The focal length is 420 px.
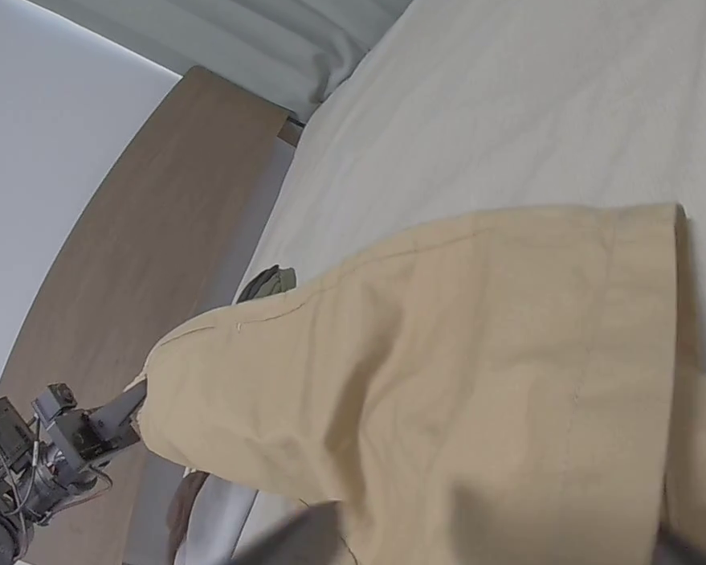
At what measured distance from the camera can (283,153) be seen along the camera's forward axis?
1472 mm

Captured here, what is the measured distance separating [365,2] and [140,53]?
0.82 meters

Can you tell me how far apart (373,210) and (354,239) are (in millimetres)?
39

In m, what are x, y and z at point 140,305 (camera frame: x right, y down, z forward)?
(-0.551, 0.055, 1.067)

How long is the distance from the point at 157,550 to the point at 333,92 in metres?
1.40

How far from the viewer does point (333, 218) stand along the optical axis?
1.976ft

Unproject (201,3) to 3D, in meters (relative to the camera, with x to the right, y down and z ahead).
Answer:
(-0.513, -0.846, 1.169)

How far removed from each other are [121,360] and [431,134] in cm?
94.1

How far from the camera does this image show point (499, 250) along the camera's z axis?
15.5cm

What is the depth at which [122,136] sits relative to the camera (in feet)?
4.20

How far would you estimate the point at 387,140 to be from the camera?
1.765 feet

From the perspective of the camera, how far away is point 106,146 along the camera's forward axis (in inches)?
48.98

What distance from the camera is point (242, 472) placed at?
249 mm

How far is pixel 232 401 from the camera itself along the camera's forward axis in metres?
0.25

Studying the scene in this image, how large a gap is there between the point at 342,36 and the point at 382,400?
51.74 inches

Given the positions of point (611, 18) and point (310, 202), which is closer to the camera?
point (611, 18)

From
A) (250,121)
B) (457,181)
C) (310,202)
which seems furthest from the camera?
(250,121)

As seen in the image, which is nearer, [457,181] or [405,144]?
[457,181]

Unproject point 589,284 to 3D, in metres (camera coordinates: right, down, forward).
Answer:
(0.072, 0.001, 0.114)

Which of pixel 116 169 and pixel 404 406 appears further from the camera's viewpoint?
pixel 116 169

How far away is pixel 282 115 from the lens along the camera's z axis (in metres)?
1.46

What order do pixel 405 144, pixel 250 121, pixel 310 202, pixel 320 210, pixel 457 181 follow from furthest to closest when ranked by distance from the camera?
pixel 250 121
pixel 310 202
pixel 320 210
pixel 405 144
pixel 457 181

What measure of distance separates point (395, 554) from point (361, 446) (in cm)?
5.3
